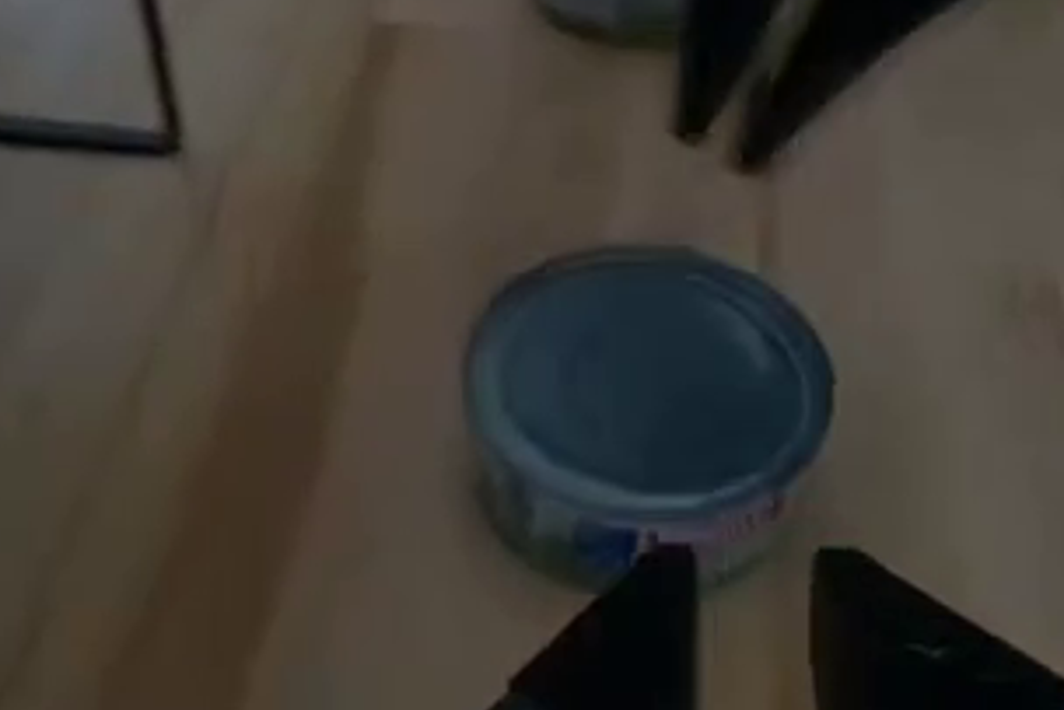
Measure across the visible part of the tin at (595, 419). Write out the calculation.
True size ≈ 7.9 cm
Edge pixels: (467, 419), (831, 419)
Size in the image = 831 - 467 = 364 px
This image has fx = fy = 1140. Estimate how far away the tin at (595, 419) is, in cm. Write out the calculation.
Depth = focal length × true size / size in the image = 1140 × 7.9 / 364 = 24.7 cm
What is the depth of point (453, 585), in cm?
25.7
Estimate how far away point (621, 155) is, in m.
0.37
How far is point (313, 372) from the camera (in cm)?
29.5
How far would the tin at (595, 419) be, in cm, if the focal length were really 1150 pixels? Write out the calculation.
Depth = focal length × true size / size in the image = 1150 × 7.9 / 364 = 25.0 cm
